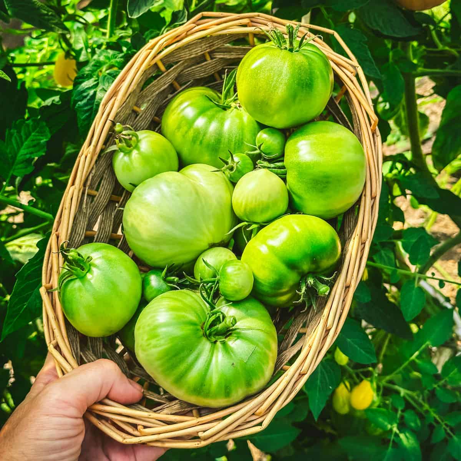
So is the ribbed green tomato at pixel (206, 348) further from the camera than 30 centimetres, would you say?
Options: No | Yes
Yes
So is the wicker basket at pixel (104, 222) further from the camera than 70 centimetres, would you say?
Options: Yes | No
No
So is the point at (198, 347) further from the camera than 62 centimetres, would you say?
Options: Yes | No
No
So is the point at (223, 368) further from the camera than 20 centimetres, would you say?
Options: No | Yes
Yes
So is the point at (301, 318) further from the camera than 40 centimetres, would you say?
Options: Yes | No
Yes
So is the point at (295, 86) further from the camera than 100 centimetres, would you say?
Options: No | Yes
No
